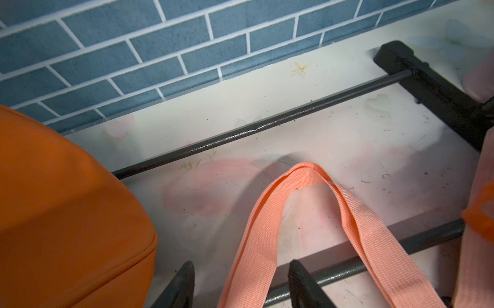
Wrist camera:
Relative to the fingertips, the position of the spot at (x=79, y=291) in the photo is lower.
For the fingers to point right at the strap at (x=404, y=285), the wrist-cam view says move down.
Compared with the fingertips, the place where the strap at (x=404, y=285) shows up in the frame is lower.
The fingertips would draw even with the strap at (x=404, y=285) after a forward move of 1.8cm.
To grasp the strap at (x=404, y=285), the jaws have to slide right.
